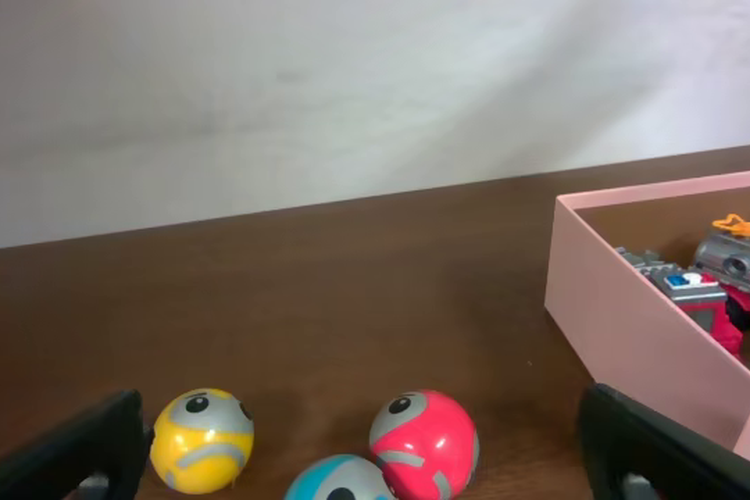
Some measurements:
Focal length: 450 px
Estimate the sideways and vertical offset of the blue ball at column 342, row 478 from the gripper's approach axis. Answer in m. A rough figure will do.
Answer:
It's 0.01 m to the left and 0.11 m down in the gripper's frame.
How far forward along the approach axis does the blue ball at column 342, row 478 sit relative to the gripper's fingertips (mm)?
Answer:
The blue ball at column 342, row 478 is 67 mm ahead.
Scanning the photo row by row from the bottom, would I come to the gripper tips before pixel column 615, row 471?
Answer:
No.
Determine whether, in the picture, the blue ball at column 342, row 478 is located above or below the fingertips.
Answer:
The blue ball at column 342, row 478 appears below the fingertips in the picture.
